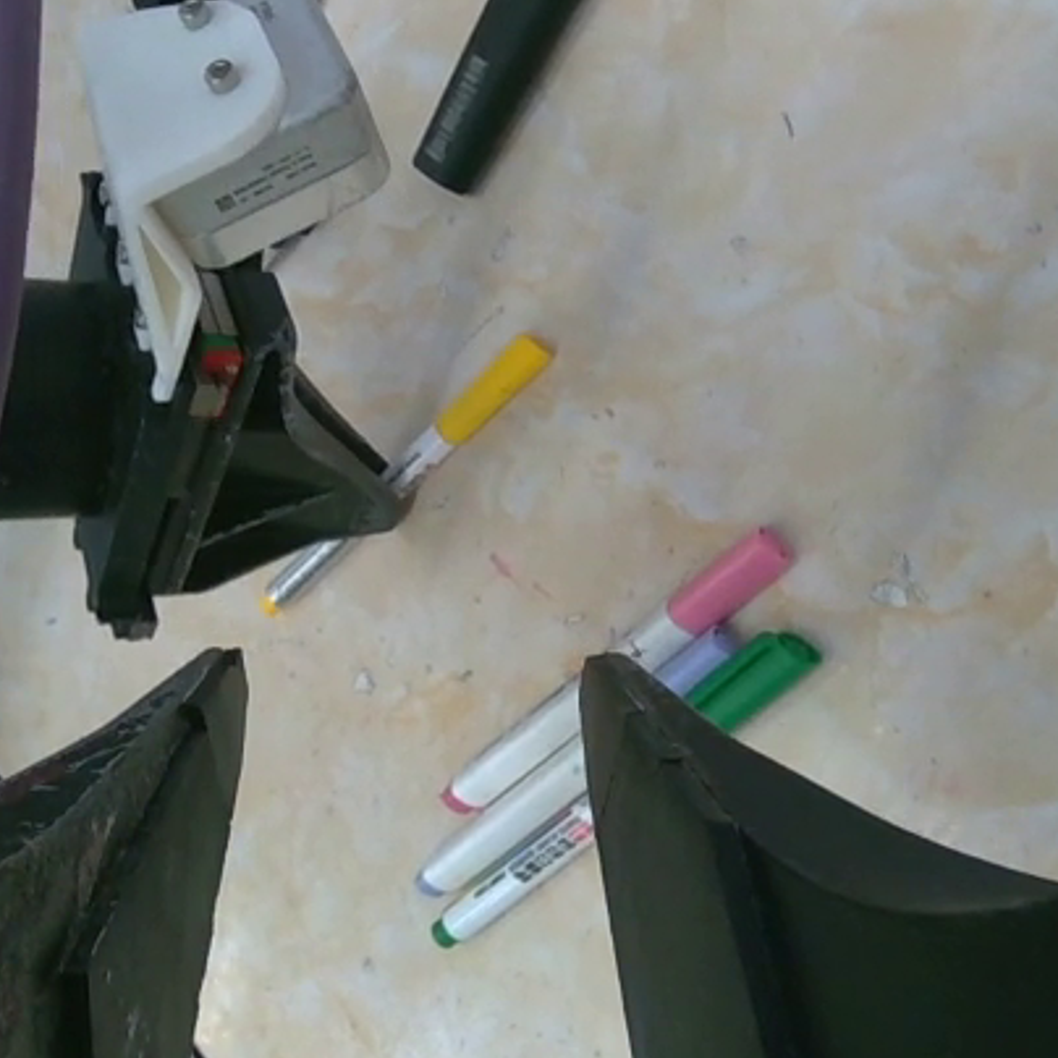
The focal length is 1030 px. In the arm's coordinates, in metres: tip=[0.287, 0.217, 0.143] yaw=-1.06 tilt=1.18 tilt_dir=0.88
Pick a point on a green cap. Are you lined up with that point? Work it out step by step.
Green cap: pixel (776, 661)
Where the gripper would land if it went straight down: (760, 685)
Gap right in the image ≈ 0.004 m
Gap up in the image ≈ 0.006 m
Image right, in the arm's axes = (cos(yaw), sin(yaw)) = (cos(-1.06), sin(-1.06)) = (0.489, -0.872)
Image up, in the arm's axes = (-sin(yaw), cos(yaw)) = (0.872, 0.489)
Move = gap right × image right + gap up × image up = 0.004 × (0.489, -0.872) + 0.006 × (0.872, 0.489) = (0.007, -0.001) m
New position = tip + move = (0.287, 0.217) + (0.007, -0.001) = (0.294, 0.216) m
Length of the move = √(0.007² + (-0.001)²) = 0.007 m
Lined up (within 0.02 m)? 0.007 < 0.02, so yes
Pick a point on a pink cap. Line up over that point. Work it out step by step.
Pink cap: pixel (760, 561)
Where the gripper would land if it went straight down: (760, 685)
Gap right in the image ≈ 0.001 m
Gap up in the image ≈ 0.029 m
Image right, in the arm's axes = (cos(yaw), sin(yaw)) = (cos(-1.06), sin(-1.06)) = (0.489, -0.872)
Image up, in the arm's axes = (-sin(yaw), cos(yaw)) = (0.872, 0.489)
Move = gap right × image right + gap up × image up = 0.001 × (0.489, -0.872) + 0.029 × (0.872, 0.489) = (0.026, 0.013) m
New position = tip + move = (0.287, 0.217) + (0.026, 0.013) = (0.313, 0.230) m
Length of the move = √(0.026² + 0.013²) = 0.029 m
Lined up before moving (within 0.02 m)? 0.029 ≥ 0.02, so no
